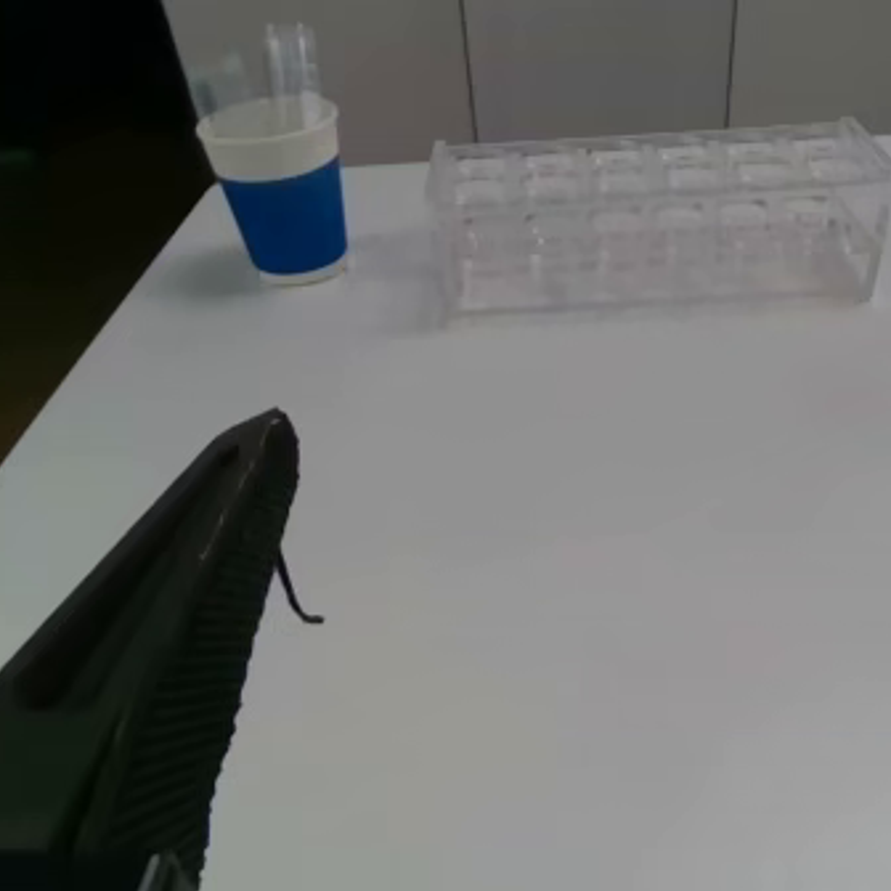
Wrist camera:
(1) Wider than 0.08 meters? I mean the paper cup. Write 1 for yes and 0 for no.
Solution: 0
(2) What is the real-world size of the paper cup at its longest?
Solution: 0.102 meters
